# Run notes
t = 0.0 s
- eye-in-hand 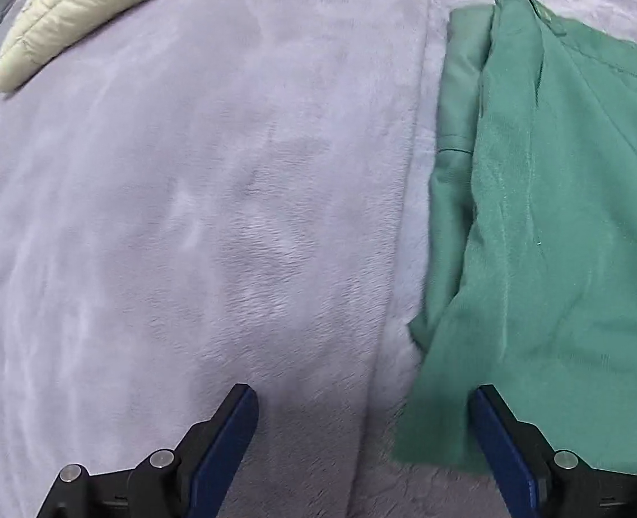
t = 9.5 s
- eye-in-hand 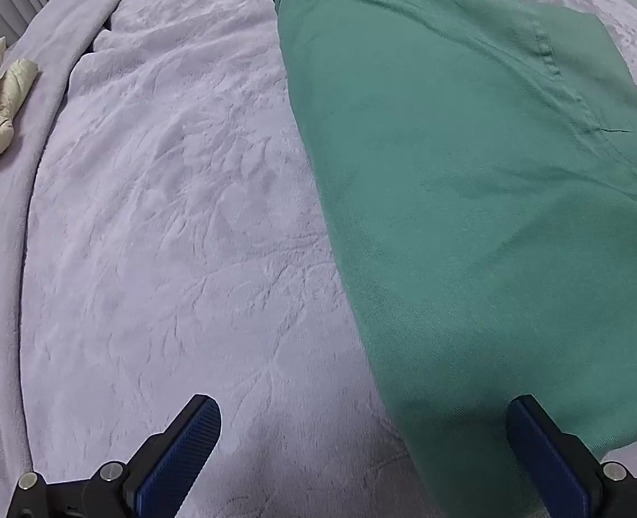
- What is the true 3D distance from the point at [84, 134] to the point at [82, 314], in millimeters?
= 180
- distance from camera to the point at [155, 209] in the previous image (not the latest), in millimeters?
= 150
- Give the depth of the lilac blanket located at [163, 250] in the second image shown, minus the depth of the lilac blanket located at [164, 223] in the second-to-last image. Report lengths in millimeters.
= 53
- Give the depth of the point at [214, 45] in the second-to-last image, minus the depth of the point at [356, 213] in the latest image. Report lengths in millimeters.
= 34
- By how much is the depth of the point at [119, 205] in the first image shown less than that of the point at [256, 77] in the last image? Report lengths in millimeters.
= 83
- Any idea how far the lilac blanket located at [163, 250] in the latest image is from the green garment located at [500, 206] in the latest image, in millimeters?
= 186
